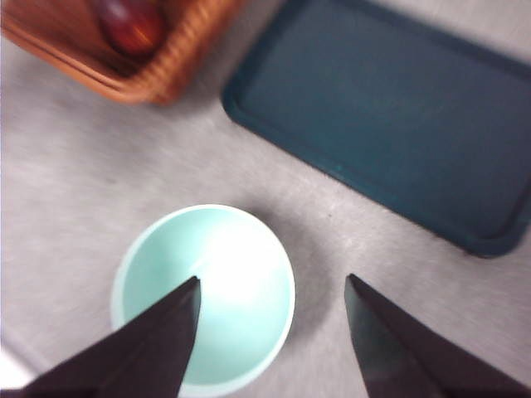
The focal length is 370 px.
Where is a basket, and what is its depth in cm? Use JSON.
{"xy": [158, 75], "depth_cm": 28.7}
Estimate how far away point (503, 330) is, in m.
0.258
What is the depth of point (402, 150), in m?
0.301
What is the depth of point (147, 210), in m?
0.326
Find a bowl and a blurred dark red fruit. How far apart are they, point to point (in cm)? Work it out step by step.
Bowl: pixel (208, 289), depth: about 29.7 cm
Blurred dark red fruit: pixel (132, 23), depth: about 31.6 cm
Difference in the image plane: about 23.0 cm
Depth difference = 31.6 - 29.7 = 1.9 cm
Distance = sqrt(difference in the image plane^2 + depth difference^2) = sqrt(23.0^2 + 1.9^2) = 23.1 cm
